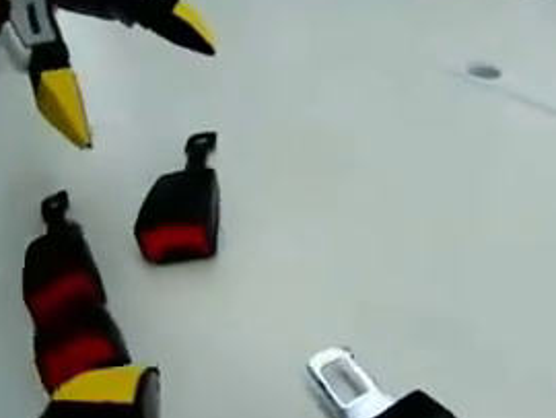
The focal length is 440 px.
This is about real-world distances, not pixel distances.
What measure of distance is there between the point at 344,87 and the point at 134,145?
8.79 inches

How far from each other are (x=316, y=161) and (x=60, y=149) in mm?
280

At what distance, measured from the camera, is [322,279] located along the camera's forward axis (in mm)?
244

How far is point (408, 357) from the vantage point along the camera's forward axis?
0.196 m

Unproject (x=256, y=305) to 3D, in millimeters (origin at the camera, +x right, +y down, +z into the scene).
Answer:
(-13, 53, 236)

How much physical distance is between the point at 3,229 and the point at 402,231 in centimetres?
32.7

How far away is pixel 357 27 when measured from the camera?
0.618 m

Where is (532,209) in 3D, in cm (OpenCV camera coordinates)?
(17.0, 0.2, 25.8)

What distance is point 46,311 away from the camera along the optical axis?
0.218m

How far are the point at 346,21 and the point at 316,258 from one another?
0.522 m

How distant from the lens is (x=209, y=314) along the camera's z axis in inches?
9.30

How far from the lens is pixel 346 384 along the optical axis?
0.598 ft

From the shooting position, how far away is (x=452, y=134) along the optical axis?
13.57 inches

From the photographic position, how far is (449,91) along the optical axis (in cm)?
41.0

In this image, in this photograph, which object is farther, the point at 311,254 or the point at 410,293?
the point at 311,254

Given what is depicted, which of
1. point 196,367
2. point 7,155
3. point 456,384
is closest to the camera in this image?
point 456,384

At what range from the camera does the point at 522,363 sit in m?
0.178

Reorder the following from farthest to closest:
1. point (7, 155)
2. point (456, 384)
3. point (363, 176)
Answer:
point (7, 155) > point (363, 176) > point (456, 384)

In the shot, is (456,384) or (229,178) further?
(229,178)

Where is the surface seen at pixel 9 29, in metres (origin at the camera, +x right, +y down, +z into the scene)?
(-0.173, -0.103, 0.215)

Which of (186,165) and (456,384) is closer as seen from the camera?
(456,384)

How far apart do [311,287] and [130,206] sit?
0.539 ft

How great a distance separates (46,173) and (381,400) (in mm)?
367
